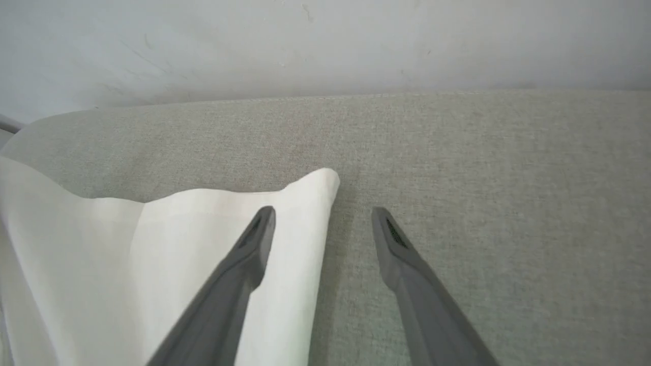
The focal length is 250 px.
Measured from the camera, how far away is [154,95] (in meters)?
0.412

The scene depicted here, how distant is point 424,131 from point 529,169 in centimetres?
7.1

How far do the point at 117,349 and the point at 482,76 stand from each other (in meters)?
0.424

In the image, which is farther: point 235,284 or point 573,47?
point 573,47

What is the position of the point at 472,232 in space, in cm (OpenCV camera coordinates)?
(9.0, 3.0, 15.0)

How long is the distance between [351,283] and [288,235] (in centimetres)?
5.0

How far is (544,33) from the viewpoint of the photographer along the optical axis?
230mm

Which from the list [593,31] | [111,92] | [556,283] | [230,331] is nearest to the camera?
[230,331]

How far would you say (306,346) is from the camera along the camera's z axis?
0.451ft

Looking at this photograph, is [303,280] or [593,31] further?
[593,31]

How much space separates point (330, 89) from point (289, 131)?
15.4cm

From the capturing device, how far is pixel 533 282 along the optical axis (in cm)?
13.2

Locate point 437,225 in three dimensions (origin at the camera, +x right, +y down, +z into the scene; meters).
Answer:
(0.071, 0.028, 0.157)

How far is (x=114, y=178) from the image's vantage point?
25.6 centimetres

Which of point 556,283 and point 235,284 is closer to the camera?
point 235,284

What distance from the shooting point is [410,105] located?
203mm

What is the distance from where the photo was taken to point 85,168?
0.917 feet

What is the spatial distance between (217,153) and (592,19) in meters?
0.363

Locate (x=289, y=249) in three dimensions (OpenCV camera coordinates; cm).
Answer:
(-2.2, 4.3, 15.8)

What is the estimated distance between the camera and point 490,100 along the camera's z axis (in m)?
0.187

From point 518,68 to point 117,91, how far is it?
0.588 metres

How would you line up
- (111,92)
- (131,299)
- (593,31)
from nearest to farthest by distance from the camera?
(131,299) < (593,31) < (111,92)

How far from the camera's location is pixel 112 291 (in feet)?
0.596
